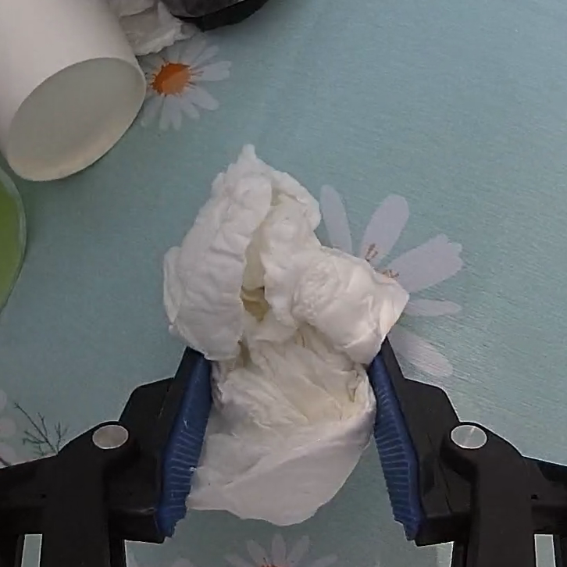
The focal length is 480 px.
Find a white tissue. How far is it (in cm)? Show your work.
Pixel: (289, 315)
Edges: (166, 312), (362, 365)
Span in the image = √((362 - 166)² + (365 - 312)²) = 203 px
Real span ≈ 4.8 cm
Depth = focal length · real span / span in the image = 480 · 4.8 / 203 = 11.3 cm
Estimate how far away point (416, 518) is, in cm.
6.5
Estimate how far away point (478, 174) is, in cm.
13.6
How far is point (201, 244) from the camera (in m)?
0.111
